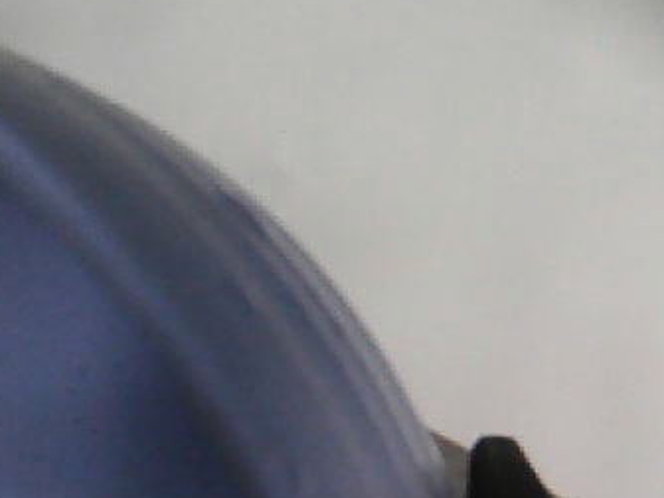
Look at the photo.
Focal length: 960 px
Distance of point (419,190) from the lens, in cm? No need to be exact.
40 cm.

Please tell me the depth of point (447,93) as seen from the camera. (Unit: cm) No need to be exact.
36 cm.

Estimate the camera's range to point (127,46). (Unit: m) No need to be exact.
0.36 m.

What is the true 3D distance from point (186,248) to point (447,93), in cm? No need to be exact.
22 cm.

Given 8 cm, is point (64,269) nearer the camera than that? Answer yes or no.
No.

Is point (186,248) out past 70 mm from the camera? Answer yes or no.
Yes.

